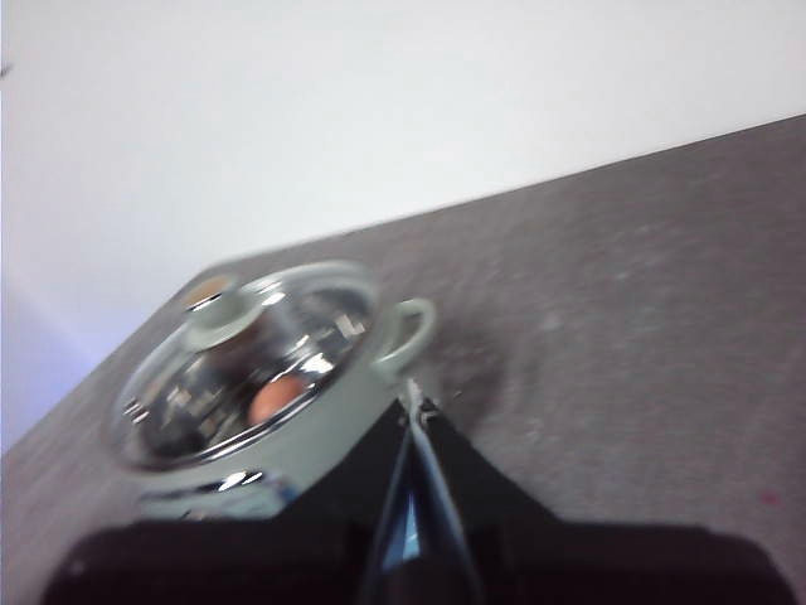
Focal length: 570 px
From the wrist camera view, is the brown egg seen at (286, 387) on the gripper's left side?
Yes
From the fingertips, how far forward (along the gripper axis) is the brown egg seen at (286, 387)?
30.5 centimeters
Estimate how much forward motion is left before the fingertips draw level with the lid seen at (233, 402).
31.5 centimeters
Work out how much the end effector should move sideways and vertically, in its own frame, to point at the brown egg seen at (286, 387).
Left by 10.6 centimeters and down by 16.9 centimeters
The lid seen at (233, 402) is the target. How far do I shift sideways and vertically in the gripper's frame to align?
Left by 15.6 centimeters and down by 19.0 centimeters
